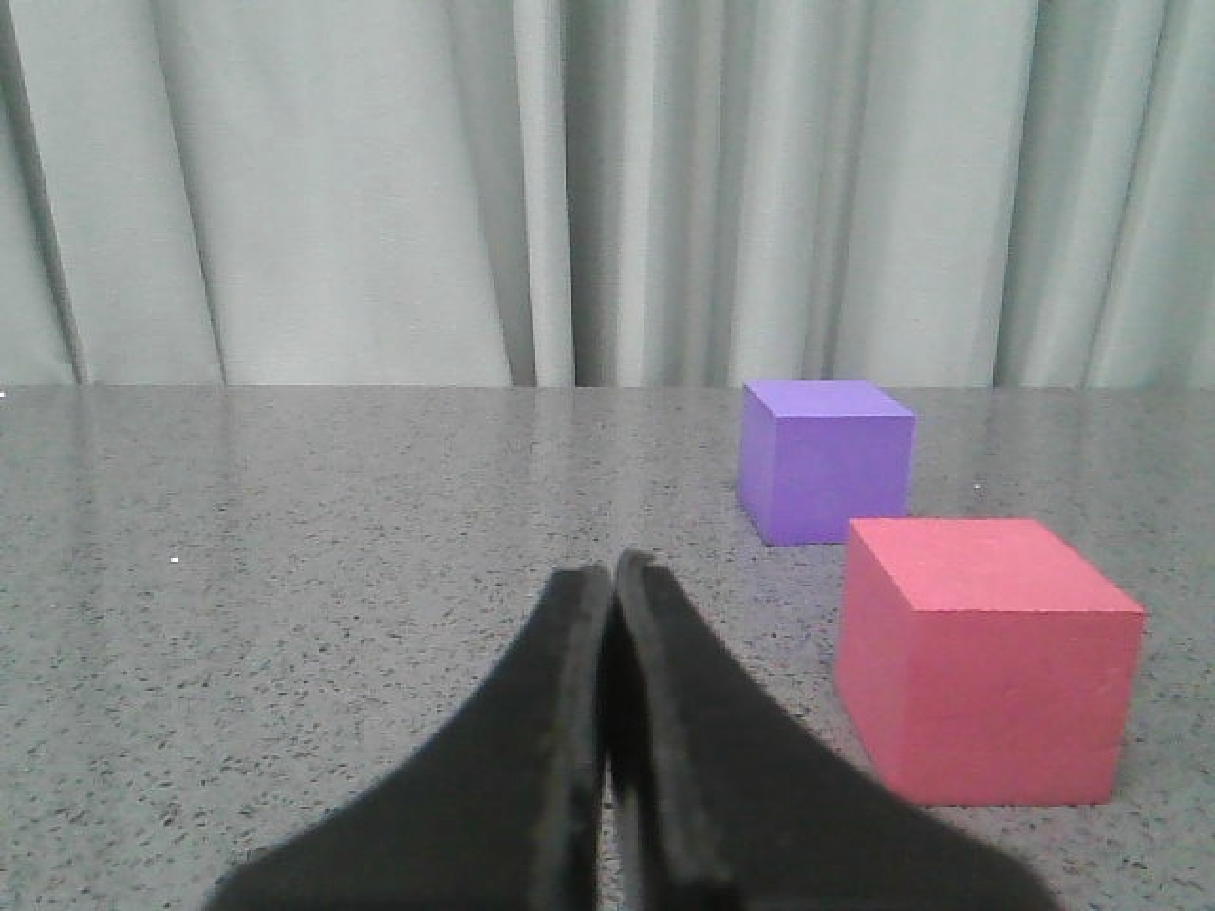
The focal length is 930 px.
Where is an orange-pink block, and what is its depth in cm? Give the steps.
Position in the image: (990, 650)
Opposite edges: (838, 661), (1134, 661)
Apparent span = 1134 - 838 = 296 px
Physical span ~ 8.3 cm
Depth = focal length * physical span / apparent span = 930 * 8.3 / 296 = 26.1 cm
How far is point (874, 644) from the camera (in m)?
0.267
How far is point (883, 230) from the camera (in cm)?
66.7
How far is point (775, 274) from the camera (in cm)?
65.4
